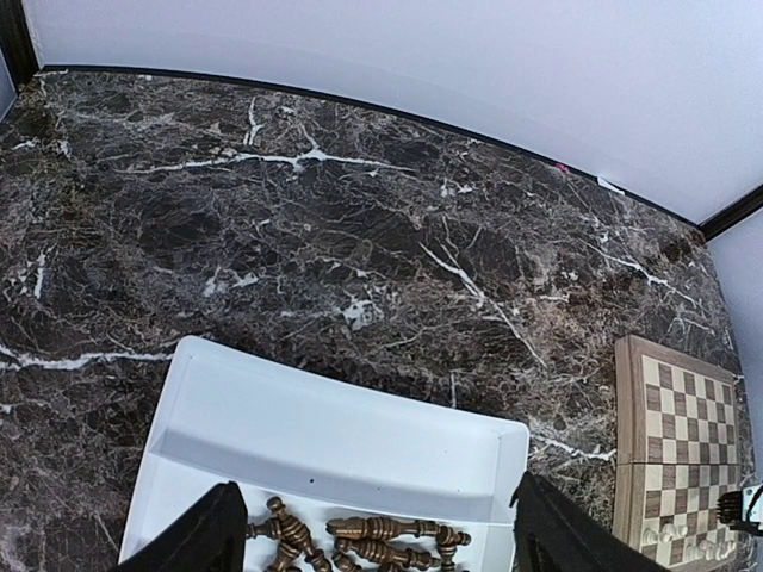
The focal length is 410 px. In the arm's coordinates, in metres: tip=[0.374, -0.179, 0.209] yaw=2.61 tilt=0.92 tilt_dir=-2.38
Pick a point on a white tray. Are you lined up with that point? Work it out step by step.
White tray: at (342, 449)
Where the gripper would land if lowered vertically: (285, 484)
Offset right in the image ≈ 0.040 m
Offset up in the image ≈ 0.026 m
Image right, in the arm's axes = (cos(yaw), sin(yaw)) = (cos(2.61), sin(2.61)) = (-0.862, 0.507)
Image up, in the arm's axes = (-sin(yaw), cos(yaw)) = (-0.507, -0.862)
Move = offset right · image right + offset up · image up = 0.040 · (-0.862, 0.507) + 0.026 · (-0.507, -0.862) = (-0.048, -0.002) m
Goal = tip + move = (0.374, -0.179) + (-0.048, -0.002) = (0.326, -0.181) m
Length of the move = √((-0.048)² + (-0.002)²) = 0.048 m
Lined up (within 0.02 m)? 0.048 ≥ 0.02, so no
